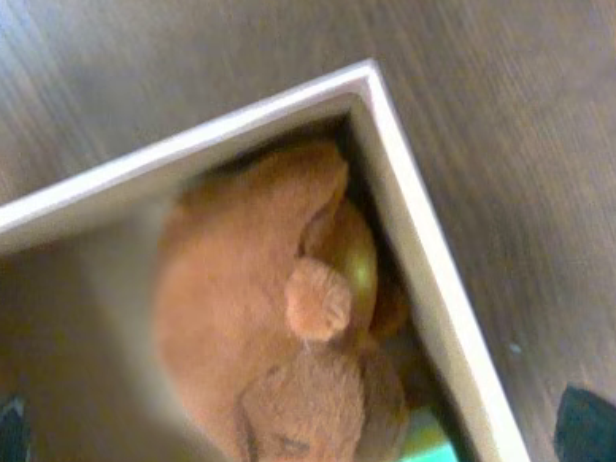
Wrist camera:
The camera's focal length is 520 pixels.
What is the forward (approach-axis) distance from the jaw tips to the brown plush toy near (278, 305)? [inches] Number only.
2.6
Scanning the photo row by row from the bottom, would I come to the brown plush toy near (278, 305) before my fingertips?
no
